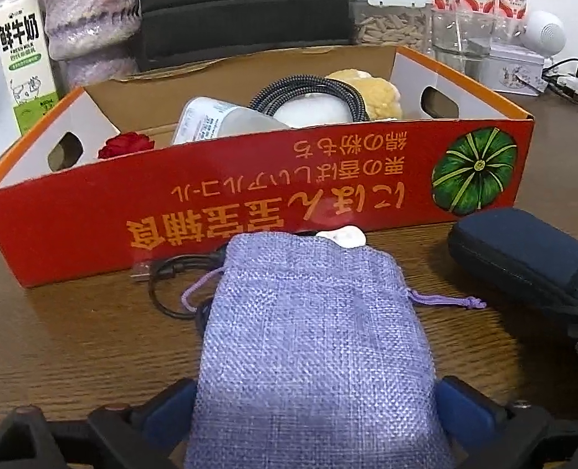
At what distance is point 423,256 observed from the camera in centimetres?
22.4

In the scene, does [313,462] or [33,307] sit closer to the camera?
[313,462]

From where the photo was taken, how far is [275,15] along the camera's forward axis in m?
0.467

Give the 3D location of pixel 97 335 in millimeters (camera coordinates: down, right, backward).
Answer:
(49, -100, -194)

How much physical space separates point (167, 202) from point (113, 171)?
0.034m

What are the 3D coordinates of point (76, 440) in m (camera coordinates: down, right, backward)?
(0.046, -0.051, -0.078)

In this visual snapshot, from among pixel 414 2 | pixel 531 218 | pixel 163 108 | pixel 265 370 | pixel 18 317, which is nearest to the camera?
pixel 265 370

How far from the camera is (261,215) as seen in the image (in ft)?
0.734

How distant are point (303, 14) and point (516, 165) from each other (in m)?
0.355

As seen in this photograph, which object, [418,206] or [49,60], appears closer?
[418,206]

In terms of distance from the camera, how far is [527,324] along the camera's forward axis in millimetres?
177

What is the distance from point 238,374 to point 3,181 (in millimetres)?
190

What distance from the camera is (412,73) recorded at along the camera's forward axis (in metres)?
0.367

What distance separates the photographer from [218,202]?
215 millimetres

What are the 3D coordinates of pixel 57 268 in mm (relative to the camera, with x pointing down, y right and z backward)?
(17, -140, -222)

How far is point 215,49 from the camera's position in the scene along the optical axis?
486 millimetres

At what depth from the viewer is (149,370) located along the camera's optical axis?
0.174m

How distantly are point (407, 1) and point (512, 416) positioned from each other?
20.37 inches

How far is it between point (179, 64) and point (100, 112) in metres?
0.151

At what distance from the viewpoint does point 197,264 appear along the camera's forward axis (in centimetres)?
22.6

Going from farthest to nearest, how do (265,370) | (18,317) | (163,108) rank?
1. (163,108)
2. (18,317)
3. (265,370)
